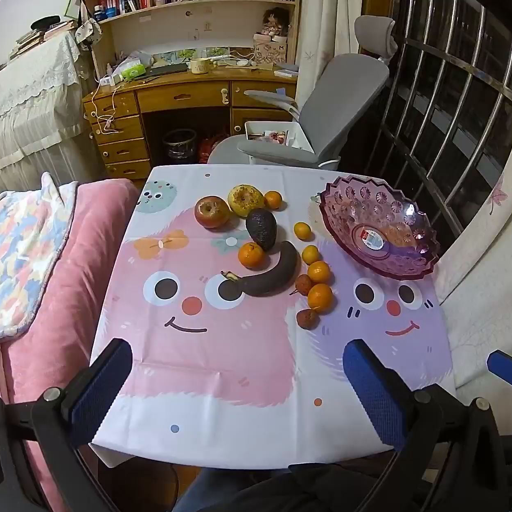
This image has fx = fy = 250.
The red apple located at x=212, y=212 is not as close as the grey office chair located at x=318, y=116 to which side edge of the photo, right or left? right
Trimming a strip off just one side edge, which side, left or right, would you crop to cut out the grey office chair located at x=318, y=116 but keep the red apple located at x=212, y=212? right
